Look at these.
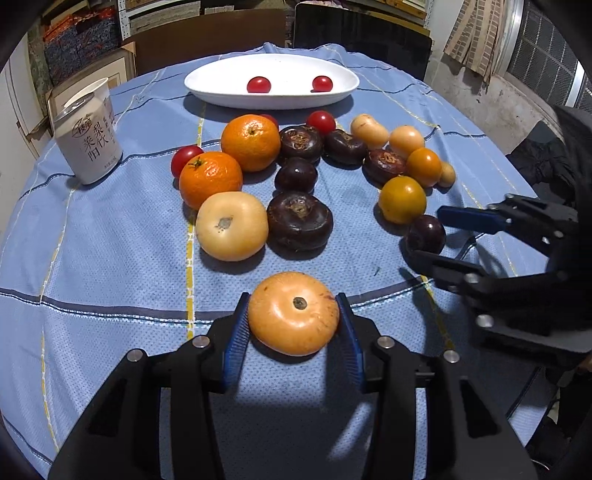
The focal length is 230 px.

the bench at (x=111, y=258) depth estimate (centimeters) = 13.0
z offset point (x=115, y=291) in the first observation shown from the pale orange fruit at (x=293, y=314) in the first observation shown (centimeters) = 2.2
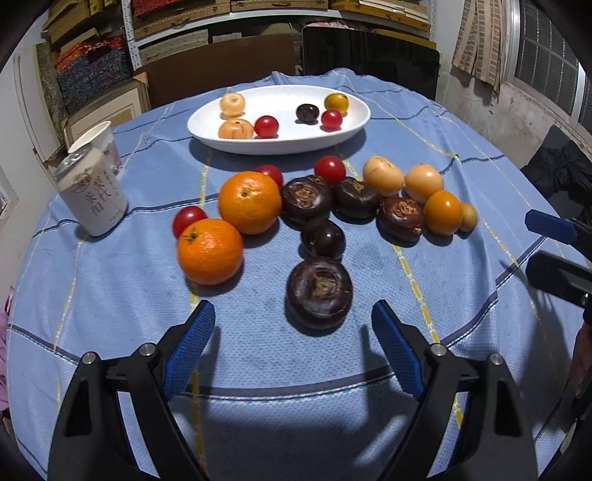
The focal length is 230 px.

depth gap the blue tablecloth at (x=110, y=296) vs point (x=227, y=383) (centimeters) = 3.2
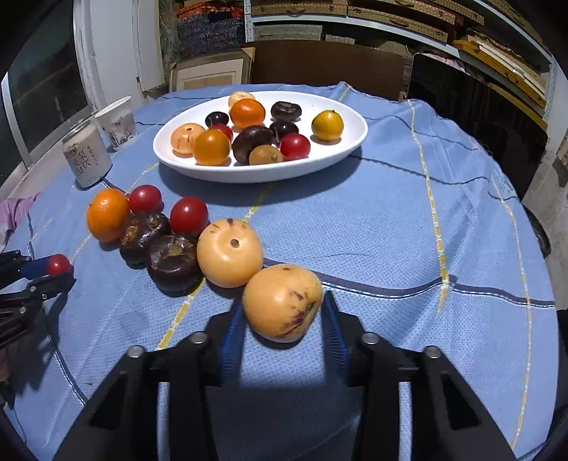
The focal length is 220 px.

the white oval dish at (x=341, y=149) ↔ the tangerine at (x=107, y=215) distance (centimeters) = 19.8
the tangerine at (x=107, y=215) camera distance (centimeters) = 12.8
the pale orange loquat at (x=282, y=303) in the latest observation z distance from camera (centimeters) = 9.3
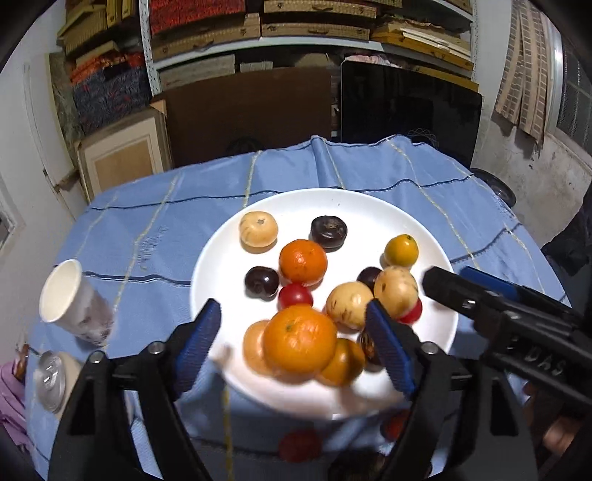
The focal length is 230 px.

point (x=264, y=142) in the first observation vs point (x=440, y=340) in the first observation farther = point (x=264, y=142) in the first observation
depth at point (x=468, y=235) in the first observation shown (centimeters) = 15.2
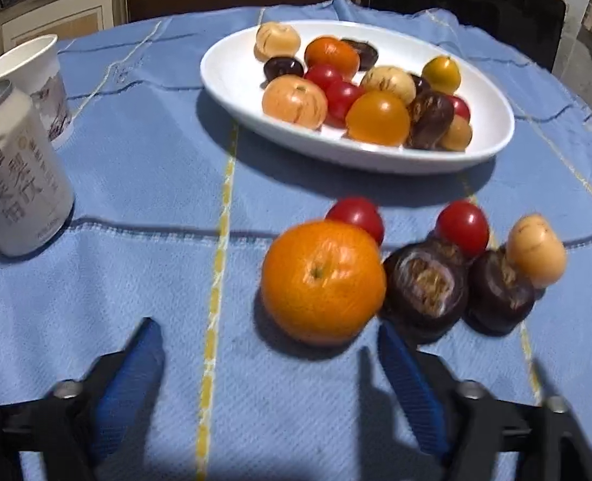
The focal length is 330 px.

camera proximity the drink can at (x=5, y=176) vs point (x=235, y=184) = drink can at (x=5, y=176)
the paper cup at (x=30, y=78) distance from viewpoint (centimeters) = 15.1
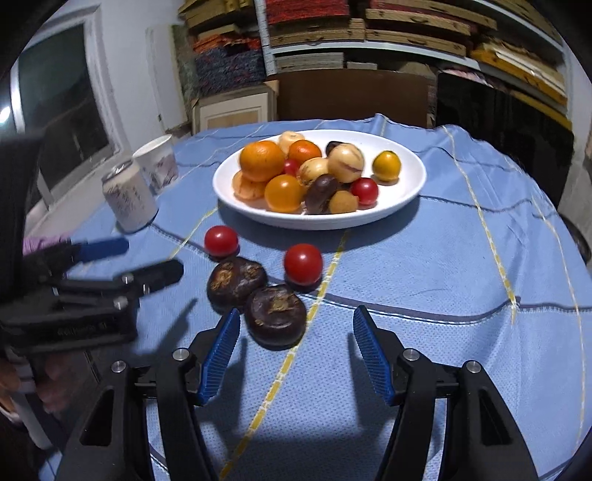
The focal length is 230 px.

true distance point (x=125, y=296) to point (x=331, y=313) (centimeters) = 12.9
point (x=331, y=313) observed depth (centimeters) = 15.3
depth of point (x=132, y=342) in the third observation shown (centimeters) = 10.7
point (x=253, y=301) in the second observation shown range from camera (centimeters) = 14.4
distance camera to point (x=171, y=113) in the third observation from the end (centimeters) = 86.2
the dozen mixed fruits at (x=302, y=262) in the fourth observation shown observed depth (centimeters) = 19.8
